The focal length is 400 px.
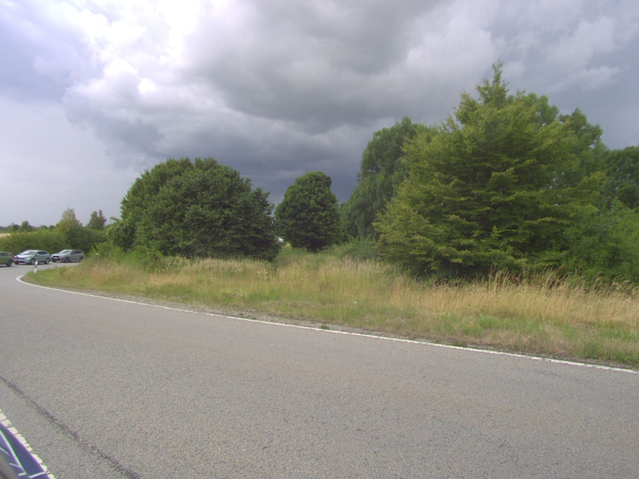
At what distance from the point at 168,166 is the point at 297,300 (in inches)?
1117

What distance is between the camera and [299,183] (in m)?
50.9

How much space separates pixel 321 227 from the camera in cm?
4872

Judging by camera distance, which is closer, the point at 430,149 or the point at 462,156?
the point at 462,156

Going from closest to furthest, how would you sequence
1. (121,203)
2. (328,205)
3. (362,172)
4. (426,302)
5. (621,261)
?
(426,302), (621,261), (362,172), (121,203), (328,205)

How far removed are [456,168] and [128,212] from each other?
1081 inches

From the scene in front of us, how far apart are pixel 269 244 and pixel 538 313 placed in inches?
818

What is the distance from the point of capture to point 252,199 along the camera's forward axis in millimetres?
26493

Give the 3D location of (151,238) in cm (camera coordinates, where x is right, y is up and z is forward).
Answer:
(-1030, 7, 2484)

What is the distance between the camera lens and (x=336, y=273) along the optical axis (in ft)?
49.9

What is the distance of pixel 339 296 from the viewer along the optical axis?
11689 mm

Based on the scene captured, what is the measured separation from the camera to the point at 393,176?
23850 millimetres

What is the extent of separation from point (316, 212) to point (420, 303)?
40.9 m

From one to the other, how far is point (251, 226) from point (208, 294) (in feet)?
40.9

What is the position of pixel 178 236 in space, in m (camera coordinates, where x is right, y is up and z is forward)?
(-8.12, 0.17, 23.30)

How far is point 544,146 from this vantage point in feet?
36.8

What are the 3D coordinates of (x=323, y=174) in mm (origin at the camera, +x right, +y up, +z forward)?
(578, 8175, 52390)

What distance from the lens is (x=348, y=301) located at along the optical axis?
33.5ft

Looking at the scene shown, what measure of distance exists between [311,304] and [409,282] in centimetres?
390

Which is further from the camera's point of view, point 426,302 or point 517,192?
point 517,192

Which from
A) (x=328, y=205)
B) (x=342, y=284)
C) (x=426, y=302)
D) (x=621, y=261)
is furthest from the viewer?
(x=328, y=205)

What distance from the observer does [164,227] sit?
78.2 ft

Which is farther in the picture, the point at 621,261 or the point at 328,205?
the point at 328,205
